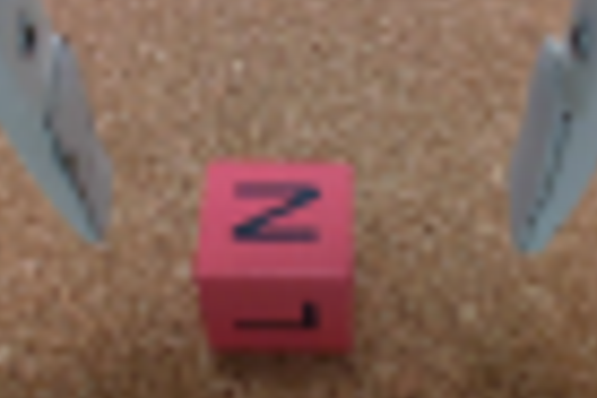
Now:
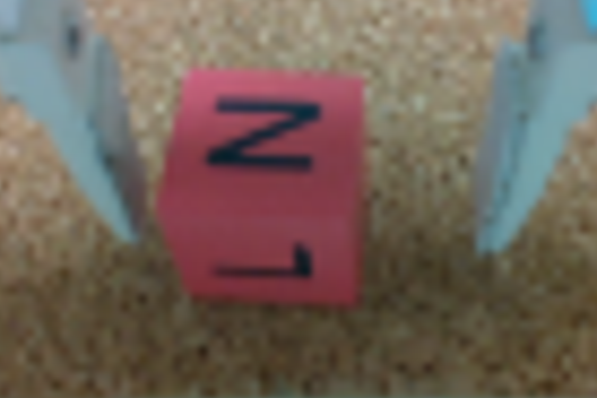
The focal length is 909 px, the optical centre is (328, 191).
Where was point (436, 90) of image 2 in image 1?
[403, 170]
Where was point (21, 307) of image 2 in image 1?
[68, 365]
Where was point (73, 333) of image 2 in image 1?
[115, 384]
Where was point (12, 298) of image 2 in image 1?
[60, 358]
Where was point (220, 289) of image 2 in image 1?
[239, 341]
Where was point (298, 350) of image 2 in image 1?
[305, 389]
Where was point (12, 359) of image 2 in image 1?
out of view
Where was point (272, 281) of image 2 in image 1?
[283, 332]
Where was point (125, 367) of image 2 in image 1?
out of view
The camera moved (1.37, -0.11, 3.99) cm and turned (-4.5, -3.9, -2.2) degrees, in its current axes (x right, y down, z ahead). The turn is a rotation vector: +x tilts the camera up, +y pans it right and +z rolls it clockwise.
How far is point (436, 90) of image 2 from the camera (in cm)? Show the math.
Same point in image 1: (403, 170)
Lens distortion: small
Corrected for the turn = (403, 170) rotated by (4.5, 3.9, 2.2) degrees = (468, 102)
Parallax in x = 468 - 436 = 32 px
Pixels from centre = 468 - 328 = 140 px
Depth = (focal length * move right - pixels from centre * move ahead) / parallax = (909 * 1.37 - 140 * 3.99) / 32 = (1245.33 - 558.6) / 32 = 686.73 / 32 = 21.5 cm
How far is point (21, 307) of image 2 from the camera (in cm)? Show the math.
Same point in image 1: (68, 365)
Lens distortion: small
Corrected for the turn = (68, 365) rotated by (4.5, 3.9, 2.2) degrees = (131, 281)
Parallax in x = 131 - 21 = 110 px
Pixels from centre = 131 - 328 = -197 px
Depth = (focal length * move right - pixels from centre * move ahead) / parallax = (909 * 1.37 - (-197) * 3.99) / 110 = (1245.33 - (-786.03)) / 110 = 2031.36 / 110 = 18.5 cm
